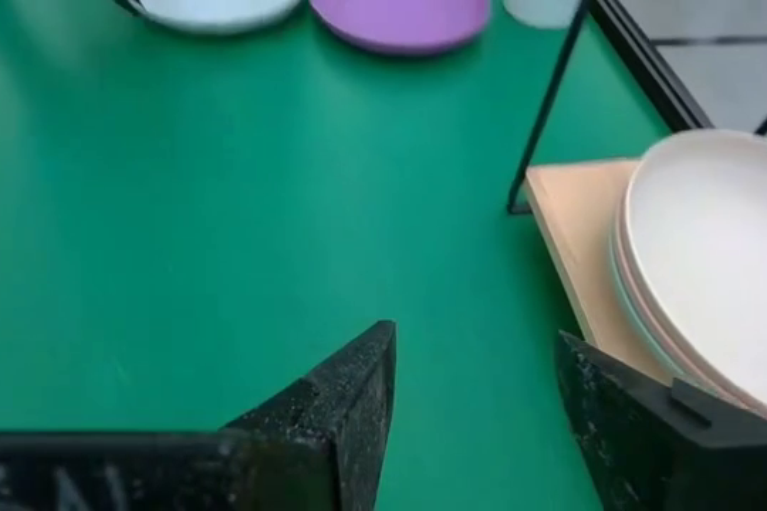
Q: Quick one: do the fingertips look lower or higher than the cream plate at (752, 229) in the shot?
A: lower
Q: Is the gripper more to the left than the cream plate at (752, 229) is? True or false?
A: true
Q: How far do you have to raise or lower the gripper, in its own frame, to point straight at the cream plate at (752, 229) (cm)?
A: down: 3.1 cm
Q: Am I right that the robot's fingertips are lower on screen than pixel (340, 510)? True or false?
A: false
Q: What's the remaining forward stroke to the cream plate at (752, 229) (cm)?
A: ~18.6 cm
